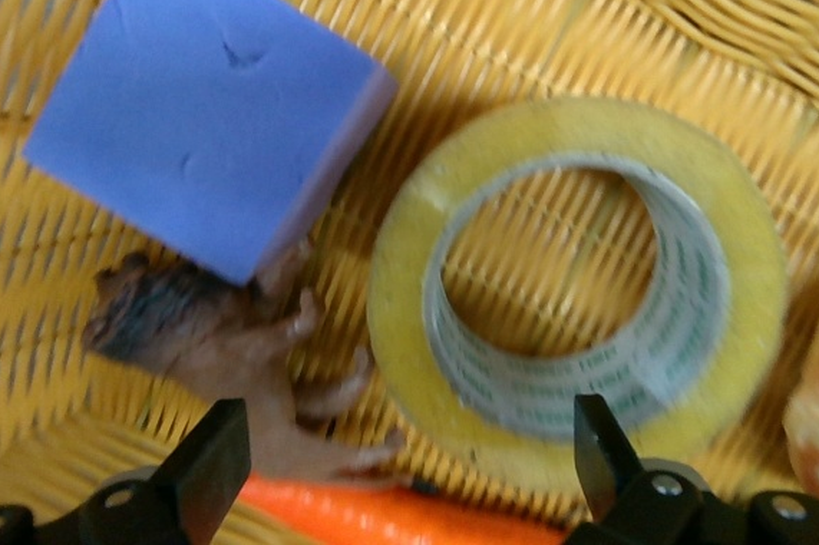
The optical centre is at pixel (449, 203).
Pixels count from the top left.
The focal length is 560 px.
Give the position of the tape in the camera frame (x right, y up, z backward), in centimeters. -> 6.5, -4.8, -15.5
